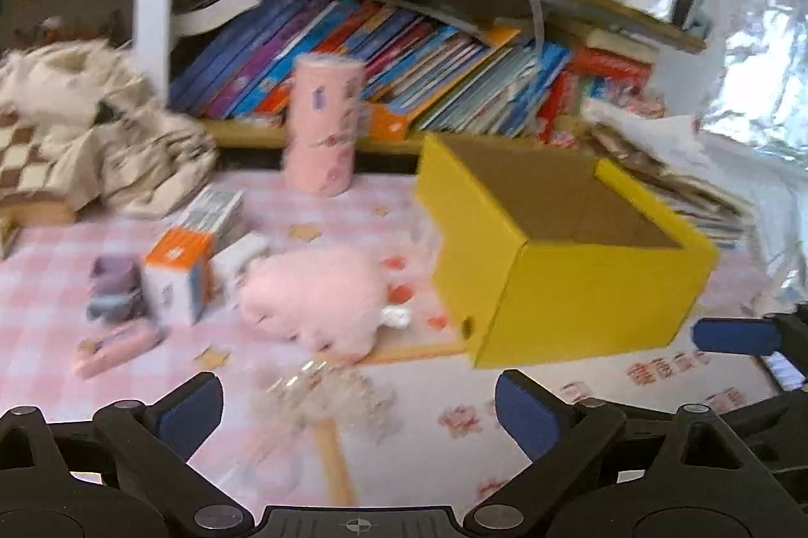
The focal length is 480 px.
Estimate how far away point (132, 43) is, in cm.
55.6
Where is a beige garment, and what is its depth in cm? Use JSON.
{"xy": [144, 162], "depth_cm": 47.8}
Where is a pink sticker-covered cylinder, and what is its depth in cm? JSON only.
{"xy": [325, 82], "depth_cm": 50.6}
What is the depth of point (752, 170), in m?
1.113
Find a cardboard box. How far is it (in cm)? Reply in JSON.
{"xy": [563, 261], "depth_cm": 31.7}
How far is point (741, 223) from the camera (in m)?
0.633
